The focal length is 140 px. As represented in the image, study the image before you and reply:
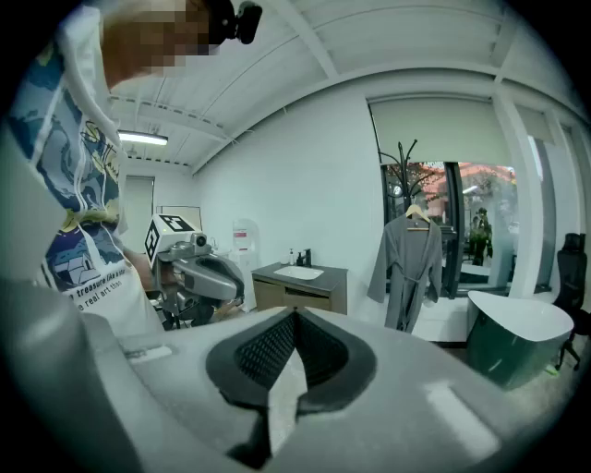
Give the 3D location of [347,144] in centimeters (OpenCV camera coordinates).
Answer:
(47.0, -85.6, 112.6)

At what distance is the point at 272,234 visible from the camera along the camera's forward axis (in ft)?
5.485

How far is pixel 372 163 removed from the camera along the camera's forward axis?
1037mm

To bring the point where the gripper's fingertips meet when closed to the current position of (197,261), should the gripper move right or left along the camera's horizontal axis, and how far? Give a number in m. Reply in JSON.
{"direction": "left", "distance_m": 0.150}

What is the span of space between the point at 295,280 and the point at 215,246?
2161 mm

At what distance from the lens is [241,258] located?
64.58 inches

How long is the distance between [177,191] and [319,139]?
140.89 inches

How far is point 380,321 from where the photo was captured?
1.071 meters

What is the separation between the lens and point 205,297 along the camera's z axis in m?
0.175

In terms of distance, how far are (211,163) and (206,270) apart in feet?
11.000

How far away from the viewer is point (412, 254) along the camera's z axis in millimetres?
731

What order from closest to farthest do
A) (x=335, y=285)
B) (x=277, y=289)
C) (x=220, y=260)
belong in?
(x=220, y=260)
(x=335, y=285)
(x=277, y=289)

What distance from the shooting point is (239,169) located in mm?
1974

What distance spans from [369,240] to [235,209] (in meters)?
1.925

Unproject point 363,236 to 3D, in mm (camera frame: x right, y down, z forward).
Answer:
(568, 7, 1134)

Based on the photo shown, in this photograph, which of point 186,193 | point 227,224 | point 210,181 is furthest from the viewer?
point 186,193

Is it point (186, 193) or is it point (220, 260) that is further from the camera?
point (186, 193)

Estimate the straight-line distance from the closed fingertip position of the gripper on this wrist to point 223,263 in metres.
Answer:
0.163

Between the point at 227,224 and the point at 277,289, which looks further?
the point at 227,224

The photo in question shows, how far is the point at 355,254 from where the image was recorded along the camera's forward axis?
1.182 metres

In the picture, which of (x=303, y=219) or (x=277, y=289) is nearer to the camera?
(x=277, y=289)

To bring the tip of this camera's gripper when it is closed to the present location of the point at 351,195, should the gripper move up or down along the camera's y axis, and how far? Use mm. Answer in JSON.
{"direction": "up", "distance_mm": 413}

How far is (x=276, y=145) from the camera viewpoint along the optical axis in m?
1.566

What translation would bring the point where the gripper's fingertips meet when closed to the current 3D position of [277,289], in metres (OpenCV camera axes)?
(-0.152, 0.376, 0.964)

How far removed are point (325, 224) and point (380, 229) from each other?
498 mm

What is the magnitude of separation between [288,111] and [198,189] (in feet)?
9.293

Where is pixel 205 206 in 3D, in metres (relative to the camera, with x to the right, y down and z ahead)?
(-2.005, -0.648, 2.694)
